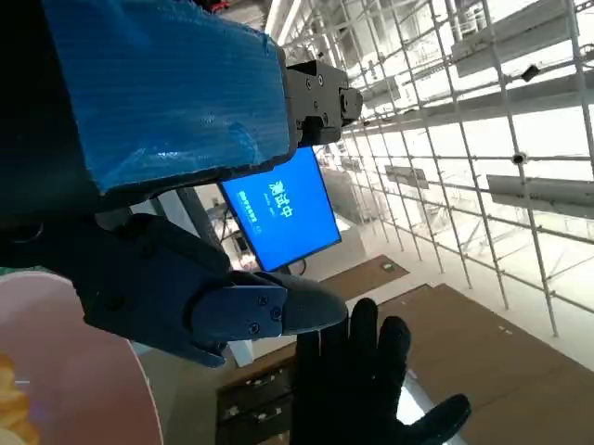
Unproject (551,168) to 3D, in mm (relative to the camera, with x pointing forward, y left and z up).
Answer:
(2471, -1755, 389)

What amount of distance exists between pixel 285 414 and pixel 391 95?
3.223m

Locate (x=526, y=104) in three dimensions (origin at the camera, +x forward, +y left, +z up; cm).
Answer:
(241.1, -154.5, 80.8)

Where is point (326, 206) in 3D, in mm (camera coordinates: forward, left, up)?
(1393, -116, 71)

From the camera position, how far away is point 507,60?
242.5cm

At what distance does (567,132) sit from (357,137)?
289.2cm

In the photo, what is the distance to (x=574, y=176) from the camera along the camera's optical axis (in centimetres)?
233.0

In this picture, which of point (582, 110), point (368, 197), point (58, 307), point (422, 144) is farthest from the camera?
point (368, 197)

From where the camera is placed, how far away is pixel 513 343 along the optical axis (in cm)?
253.1

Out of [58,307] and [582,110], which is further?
[582,110]

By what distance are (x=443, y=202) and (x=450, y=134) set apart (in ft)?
2.653

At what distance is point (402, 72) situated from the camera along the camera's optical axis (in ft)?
11.456

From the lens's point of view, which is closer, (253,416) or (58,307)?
(58,307)

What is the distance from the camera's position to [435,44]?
119.85 inches

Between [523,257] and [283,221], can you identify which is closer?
[283,221]

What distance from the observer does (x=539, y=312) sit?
283.3 centimetres

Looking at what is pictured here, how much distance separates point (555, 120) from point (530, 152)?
31.6 cm

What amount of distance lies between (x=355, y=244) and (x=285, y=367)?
7.278 ft

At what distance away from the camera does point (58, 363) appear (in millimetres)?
270

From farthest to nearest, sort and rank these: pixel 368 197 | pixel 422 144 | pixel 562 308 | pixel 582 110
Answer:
1. pixel 368 197
2. pixel 422 144
3. pixel 562 308
4. pixel 582 110

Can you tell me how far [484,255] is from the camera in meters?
3.524

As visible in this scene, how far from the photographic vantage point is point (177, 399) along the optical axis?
7.679 ft

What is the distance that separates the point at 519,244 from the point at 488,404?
1.518 m
